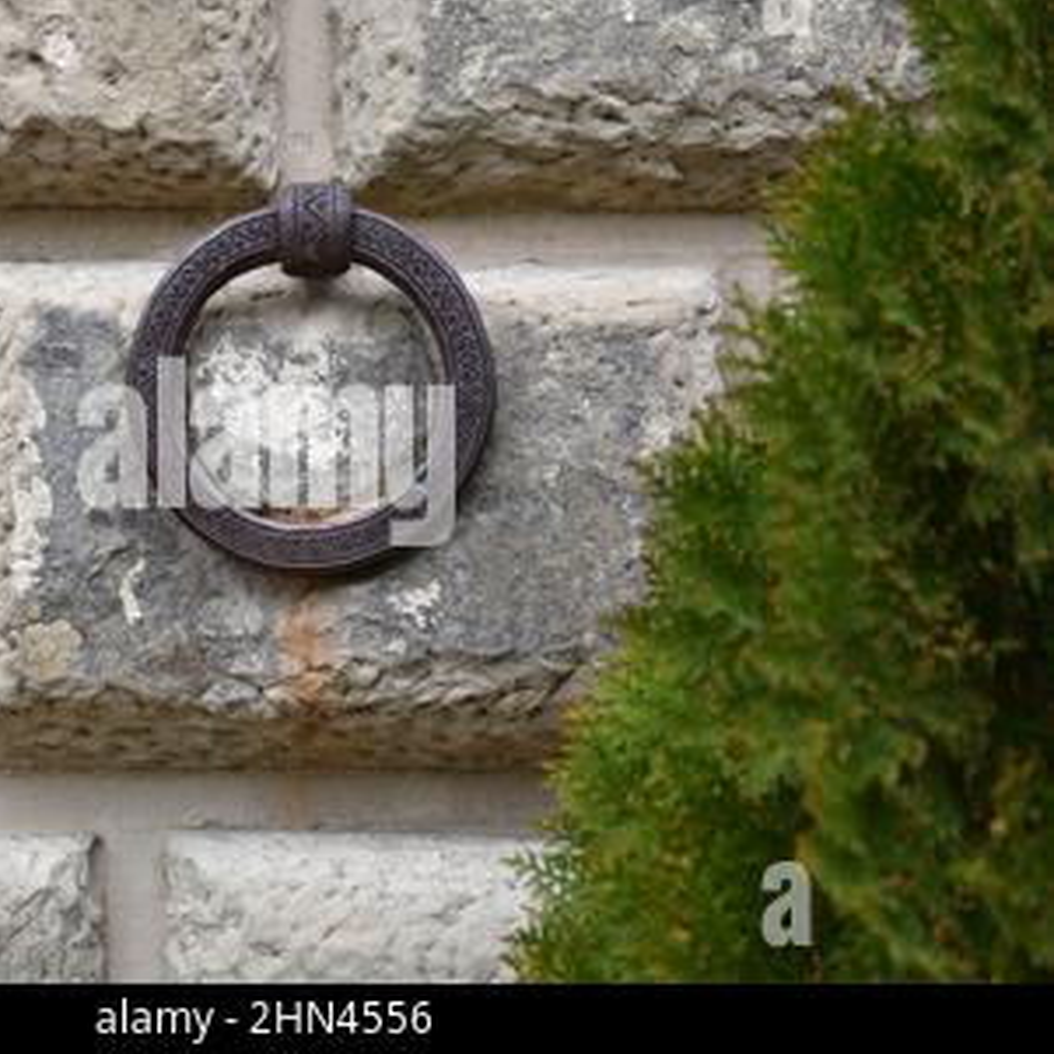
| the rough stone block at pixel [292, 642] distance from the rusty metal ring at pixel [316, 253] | 0.20 meters |
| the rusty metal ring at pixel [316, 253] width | 0.18 meters |
